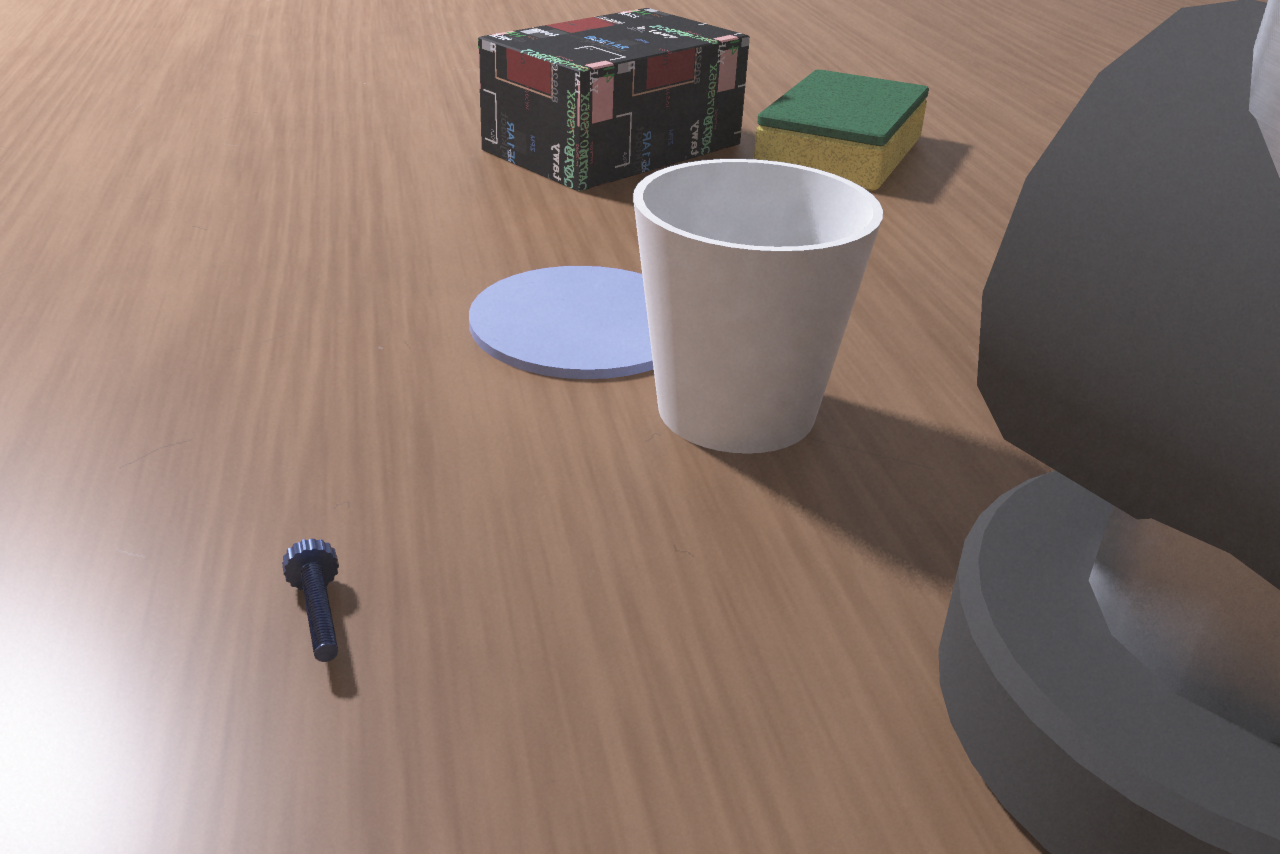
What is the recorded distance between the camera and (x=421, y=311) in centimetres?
45.2

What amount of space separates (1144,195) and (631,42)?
1.375ft

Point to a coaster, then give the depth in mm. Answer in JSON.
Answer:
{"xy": [566, 322], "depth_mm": 440}

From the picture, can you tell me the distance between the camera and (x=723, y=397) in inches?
14.19

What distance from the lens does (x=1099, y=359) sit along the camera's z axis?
8.59 inches

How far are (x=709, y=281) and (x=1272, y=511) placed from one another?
0.565 feet

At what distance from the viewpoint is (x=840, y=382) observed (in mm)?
417

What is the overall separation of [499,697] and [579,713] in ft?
0.067

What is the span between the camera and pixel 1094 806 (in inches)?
8.97

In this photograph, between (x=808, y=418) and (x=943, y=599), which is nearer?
(x=943, y=599)

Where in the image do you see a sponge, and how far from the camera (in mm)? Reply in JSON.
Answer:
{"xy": [843, 125], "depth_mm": 581}

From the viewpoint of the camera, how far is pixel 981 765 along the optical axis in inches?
10.14

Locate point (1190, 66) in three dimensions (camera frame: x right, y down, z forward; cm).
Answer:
(10.5, -6.9, 21.7)

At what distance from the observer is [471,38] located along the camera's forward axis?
82.2 cm

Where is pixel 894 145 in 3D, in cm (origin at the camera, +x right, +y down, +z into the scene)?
(13.4, -14.8, 59.7)

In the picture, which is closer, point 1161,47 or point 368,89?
point 1161,47

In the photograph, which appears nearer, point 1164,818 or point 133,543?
point 1164,818

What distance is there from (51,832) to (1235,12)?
0.976ft

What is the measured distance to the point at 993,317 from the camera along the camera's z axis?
0.238 m
